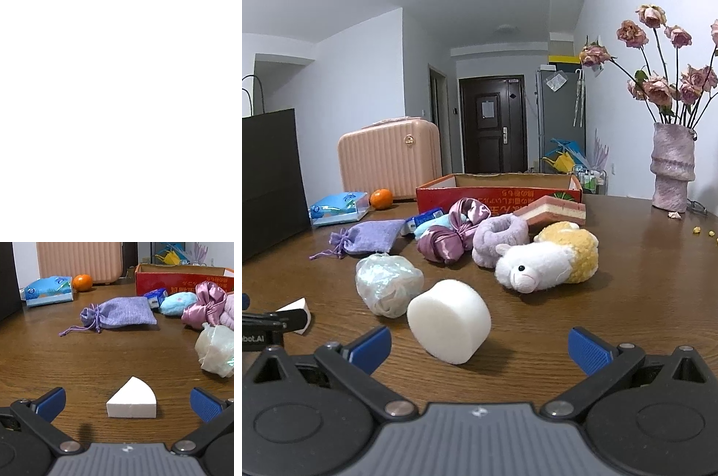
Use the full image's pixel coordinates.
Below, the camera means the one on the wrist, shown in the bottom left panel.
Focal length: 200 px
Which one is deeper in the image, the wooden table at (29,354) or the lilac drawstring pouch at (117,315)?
the lilac drawstring pouch
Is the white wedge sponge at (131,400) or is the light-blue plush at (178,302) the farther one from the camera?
the light-blue plush
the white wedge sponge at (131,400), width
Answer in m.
0.038 metres
